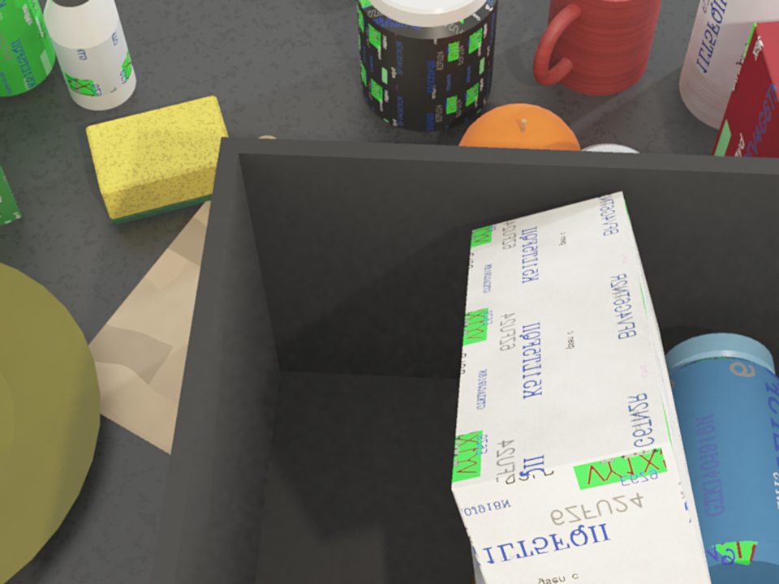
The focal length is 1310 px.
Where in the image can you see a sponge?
(157, 159)

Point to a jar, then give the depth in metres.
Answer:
(730, 451), 0.609 metres

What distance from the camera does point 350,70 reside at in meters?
0.910

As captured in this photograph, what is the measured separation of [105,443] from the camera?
768 millimetres

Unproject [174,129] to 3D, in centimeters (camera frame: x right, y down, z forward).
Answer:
(-13.8, -10.4, 83.8)

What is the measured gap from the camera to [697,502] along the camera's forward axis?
60.0 cm

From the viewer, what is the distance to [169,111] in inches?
33.29

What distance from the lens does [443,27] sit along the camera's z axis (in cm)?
79.4

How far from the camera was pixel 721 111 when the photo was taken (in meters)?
0.863

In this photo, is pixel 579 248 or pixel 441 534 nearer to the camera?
pixel 579 248

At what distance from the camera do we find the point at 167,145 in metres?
0.832

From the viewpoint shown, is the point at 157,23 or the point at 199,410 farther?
the point at 157,23

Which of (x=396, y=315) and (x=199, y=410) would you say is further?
(x=396, y=315)

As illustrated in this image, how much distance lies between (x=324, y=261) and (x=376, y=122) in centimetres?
23.4

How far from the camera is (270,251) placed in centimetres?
67.2

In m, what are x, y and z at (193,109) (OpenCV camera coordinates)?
(-0.127, -0.118, 0.846)

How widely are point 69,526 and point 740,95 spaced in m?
0.453

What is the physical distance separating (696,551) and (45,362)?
47.3 cm

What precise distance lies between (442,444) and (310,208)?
0.631 ft
